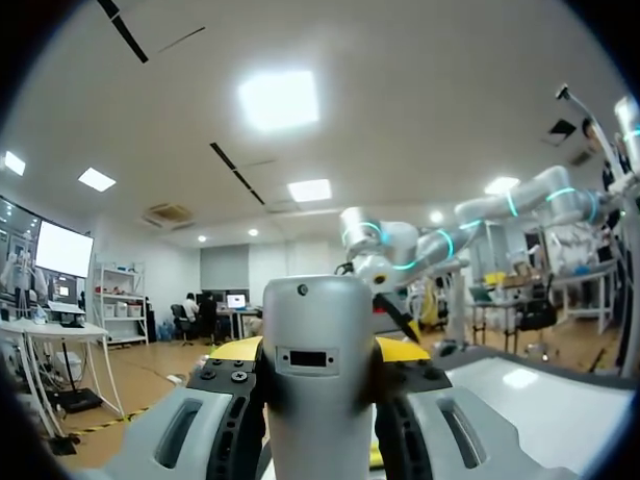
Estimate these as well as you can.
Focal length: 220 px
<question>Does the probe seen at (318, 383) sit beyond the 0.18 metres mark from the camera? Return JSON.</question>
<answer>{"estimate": false}</answer>
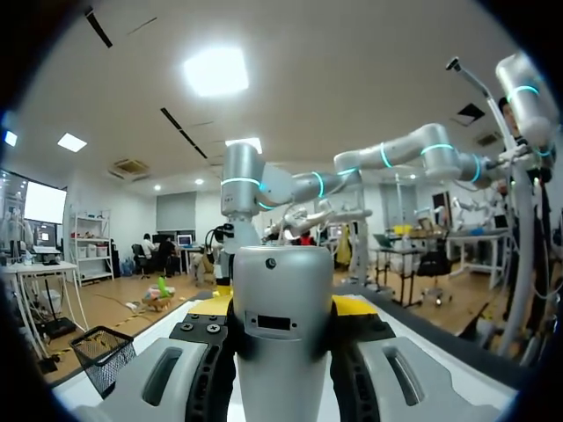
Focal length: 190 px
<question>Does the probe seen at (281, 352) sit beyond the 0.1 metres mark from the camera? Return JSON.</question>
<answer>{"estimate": false}</answer>
